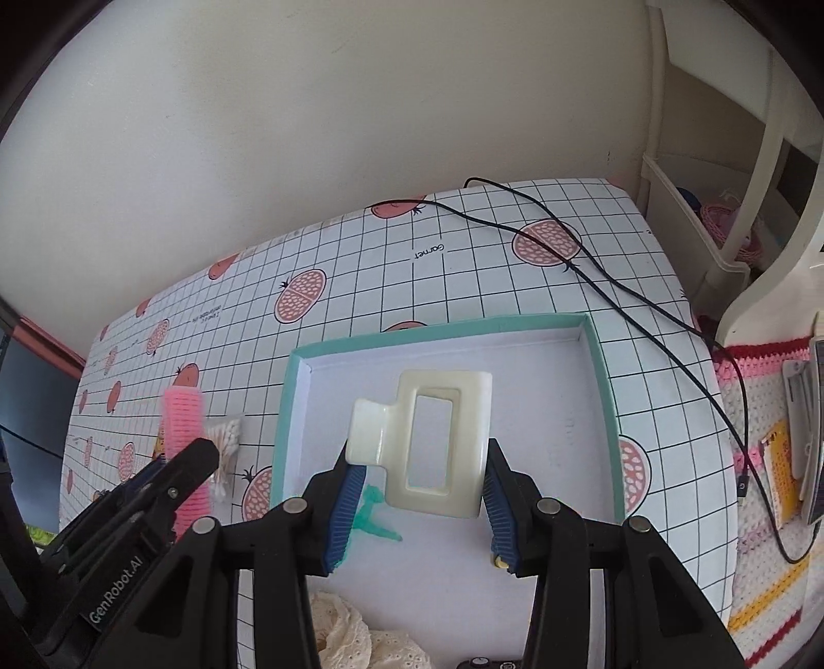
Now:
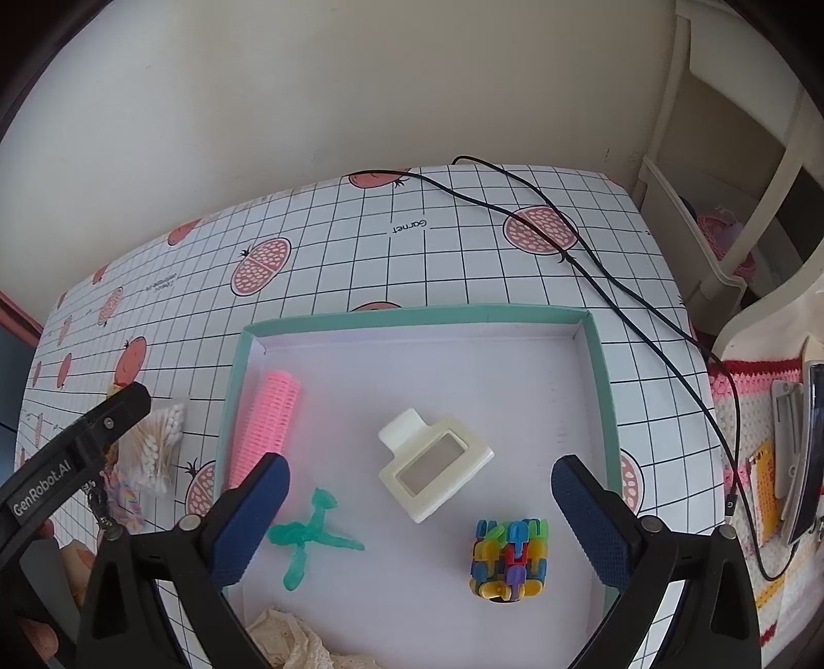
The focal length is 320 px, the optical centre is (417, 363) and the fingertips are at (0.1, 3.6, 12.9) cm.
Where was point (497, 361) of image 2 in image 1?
[510, 365]
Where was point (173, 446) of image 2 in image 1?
[230, 456]
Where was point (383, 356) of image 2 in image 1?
[414, 368]
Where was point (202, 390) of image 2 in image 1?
[255, 407]
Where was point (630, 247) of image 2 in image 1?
[632, 249]
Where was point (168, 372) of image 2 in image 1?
[222, 393]
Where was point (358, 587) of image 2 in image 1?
[397, 570]
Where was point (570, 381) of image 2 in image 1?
[576, 378]
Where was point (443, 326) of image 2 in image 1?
[463, 338]
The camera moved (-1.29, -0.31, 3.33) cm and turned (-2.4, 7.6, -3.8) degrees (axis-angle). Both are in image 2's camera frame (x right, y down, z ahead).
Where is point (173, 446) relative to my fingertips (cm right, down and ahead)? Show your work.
Same point in image 1: (230, 456)
Lens distortion: too large to triangulate
Estimated depth ≈ 20.4 cm
Right of the camera ≈ -20.6 cm
Down from the camera ≈ 7.0 cm
Offset = (right, down, depth) - fingertips = (-20.6, 7.0, 20.4) - (0.1, 3.6, 12.9) = (-20.7, 3.4, 7.5) cm
If I closed now, would that point be between the fingertips? no
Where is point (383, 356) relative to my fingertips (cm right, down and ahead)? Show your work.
Same point in image 1: (414, 368)
Lens distortion: small
With the camera's turn undone = (414, 368) rotated by (2.4, -7.6, 3.8) degrees = (371, 353)
Shift in x = 371 - 383 = -12 px
Pixels from centre = 371 - 417 = -46 px
Depth = (focal length · move right - pixels from centre · move ahead) / shift = (320 · (-1.29) - (-46) · 3.33) / (-12) = (-412.8 - (-153.18)) / (-12) = -259.62 / (-12) = 21.6 cm
Right of the camera = (x - centre x) · depth / focal length = (383 - 417) · 21.6 / 320 = -2.3 cm
Down from the camera = (y - centre y) · depth / focal length = (356 - 363) · 21.6 / 320 = -0.5 cm
Offset = (right, down, depth) - fingertips = (-2.3, -0.5, 21.6) - (0.1, 3.6, 12.9) = (-2.4, -4.1, 8.7) cm
If I closed now, would that point be between the fingertips? no
